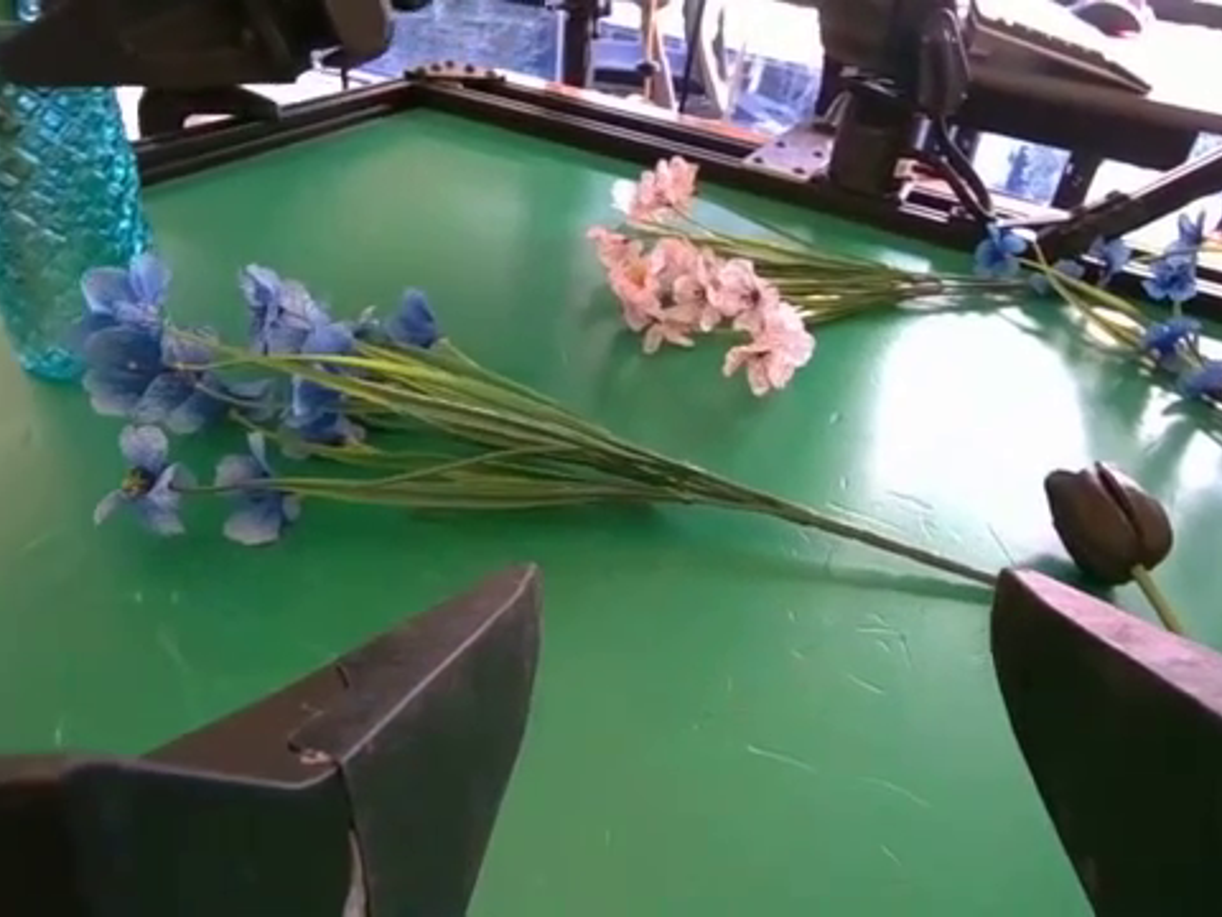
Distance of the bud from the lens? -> approx. 28.7cm
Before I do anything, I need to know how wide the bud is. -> approx. 3.4cm
